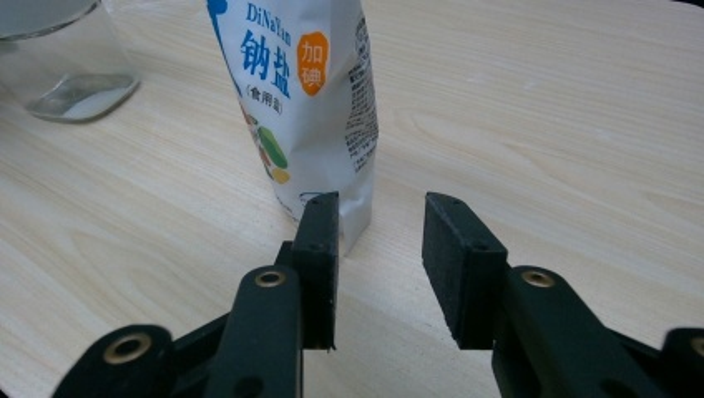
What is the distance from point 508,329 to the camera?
6.9cm

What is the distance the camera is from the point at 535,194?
8.64 inches

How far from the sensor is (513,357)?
0.068m

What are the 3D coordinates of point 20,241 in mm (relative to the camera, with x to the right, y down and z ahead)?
(-184, 24, 200)

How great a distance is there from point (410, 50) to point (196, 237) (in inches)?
9.94

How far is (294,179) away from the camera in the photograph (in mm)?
154

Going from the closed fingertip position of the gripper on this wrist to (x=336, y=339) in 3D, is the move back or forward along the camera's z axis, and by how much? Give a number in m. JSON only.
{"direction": "forward", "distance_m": 0.053}

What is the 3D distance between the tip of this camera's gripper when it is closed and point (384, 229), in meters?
0.093

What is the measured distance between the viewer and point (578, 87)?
0.296 metres

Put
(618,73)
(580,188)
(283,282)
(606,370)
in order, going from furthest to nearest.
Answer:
1. (618,73)
2. (580,188)
3. (283,282)
4. (606,370)

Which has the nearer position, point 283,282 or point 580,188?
point 283,282

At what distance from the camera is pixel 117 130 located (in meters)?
0.263

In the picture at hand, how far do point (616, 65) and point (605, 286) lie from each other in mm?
239

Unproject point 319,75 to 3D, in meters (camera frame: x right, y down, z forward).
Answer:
(-0.010, -0.039, 0.113)

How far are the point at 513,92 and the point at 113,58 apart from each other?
1.026ft

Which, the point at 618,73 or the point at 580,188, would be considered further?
the point at 618,73

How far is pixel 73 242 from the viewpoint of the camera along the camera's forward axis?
19.9 cm

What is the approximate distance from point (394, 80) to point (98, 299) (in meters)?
0.253

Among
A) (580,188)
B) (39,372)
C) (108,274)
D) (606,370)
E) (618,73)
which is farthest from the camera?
(618,73)

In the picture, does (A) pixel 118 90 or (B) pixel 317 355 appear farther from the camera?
(A) pixel 118 90

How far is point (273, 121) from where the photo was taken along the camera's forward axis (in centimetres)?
13.5

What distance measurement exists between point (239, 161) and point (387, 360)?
15.5 centimetres

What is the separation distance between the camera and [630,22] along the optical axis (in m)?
0.375

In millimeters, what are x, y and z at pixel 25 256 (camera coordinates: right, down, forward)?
(-176, 31, 193)

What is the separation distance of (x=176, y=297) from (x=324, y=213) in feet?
0.412

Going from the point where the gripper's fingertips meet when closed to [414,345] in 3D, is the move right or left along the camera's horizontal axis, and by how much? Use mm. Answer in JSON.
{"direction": "right", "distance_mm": 20}

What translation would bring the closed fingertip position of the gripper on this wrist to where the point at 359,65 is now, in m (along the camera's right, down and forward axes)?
(-0.006, -0.053, 0.013)
